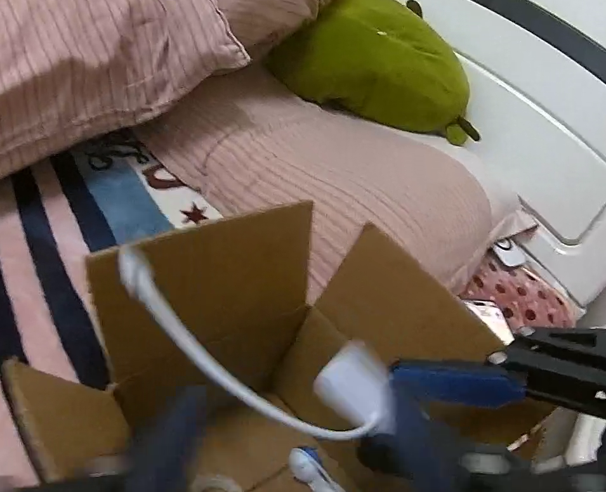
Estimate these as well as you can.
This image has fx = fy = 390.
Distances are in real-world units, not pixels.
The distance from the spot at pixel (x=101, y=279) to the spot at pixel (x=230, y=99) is 43.9cm.
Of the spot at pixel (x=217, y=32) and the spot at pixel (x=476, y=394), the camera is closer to the spot at pixel (x=476, y=394).
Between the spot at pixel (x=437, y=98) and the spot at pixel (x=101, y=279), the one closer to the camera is the spot at pixel (x=101, y=279).
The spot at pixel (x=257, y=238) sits 20.5cm from the camera.
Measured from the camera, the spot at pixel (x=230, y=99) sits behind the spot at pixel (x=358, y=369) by 38.7cm.
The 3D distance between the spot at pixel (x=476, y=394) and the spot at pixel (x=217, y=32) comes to 42.3cm.
